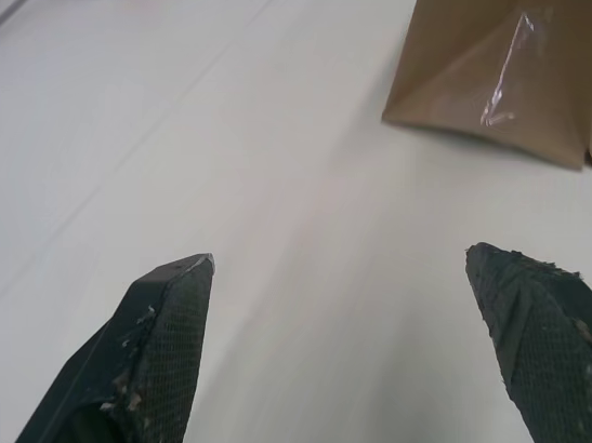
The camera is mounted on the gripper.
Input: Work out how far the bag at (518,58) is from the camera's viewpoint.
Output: 19.4 centimeters
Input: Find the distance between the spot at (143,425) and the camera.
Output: 6.1 centimeters
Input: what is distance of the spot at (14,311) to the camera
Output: 22.3 centimeters
